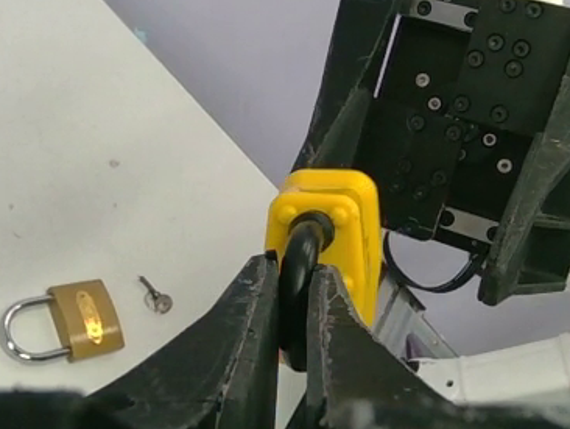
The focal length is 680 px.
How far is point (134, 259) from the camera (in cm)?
67.1
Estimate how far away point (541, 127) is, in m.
0.251
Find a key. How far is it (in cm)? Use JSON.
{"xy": [159, 301], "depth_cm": 66.0}
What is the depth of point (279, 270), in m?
0.139
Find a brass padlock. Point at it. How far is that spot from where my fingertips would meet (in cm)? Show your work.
Where the fingertips would meet: at (295, 274), depth ~ 14.9 cm
Brass padlock: at (77, 301), depth ~ 58.3 cm
Ahead = object depth - fingertip depth = 58.3 - 14.9 = 43.4 cm
Right of the fingertips ~ -20.4 cm
Down from the fingertips ~ 7.3 cm
Total distance = sqrt(ahead**2 + right**2 + down**2) = sqrt(43.4**2 + (-20.4)**2 + 7.3**2) = 48.5 cm
